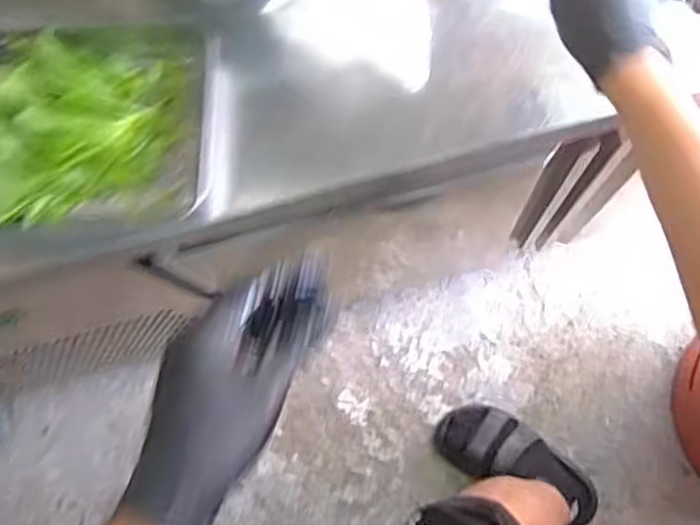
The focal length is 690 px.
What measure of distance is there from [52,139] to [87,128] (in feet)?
0.098

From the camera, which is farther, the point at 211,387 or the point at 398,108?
the point at 398,108

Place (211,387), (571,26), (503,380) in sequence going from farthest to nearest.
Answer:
(503,380), (571,26), (211,387)

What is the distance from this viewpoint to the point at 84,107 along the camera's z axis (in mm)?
636

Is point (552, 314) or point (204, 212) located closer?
point (204, 212)

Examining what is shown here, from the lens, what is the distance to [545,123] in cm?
62.3

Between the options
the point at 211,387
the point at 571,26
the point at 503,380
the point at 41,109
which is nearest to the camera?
the point at 211,387

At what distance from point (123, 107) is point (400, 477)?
0.938 m

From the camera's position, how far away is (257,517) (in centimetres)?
136.7

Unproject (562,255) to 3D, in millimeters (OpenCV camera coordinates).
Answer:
(427, -17, 1373)

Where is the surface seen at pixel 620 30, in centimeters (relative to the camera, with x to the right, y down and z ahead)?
(17.9, -15.1, 42.3)

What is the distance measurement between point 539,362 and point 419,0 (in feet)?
2.946

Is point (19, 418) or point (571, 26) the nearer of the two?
point (571, 26)

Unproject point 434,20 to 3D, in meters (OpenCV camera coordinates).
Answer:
(0.084, -0.238, 0.647)

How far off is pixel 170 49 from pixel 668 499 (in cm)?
115.4

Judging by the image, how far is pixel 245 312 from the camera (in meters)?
0.427

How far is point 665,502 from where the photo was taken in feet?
4.248

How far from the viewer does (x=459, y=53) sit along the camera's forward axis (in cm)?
64.2

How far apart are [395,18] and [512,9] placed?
0.414 feet

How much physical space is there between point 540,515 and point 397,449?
40.9cm

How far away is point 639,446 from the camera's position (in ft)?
4.360

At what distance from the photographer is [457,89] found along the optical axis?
2.090ft

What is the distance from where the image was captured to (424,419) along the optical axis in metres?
1.372
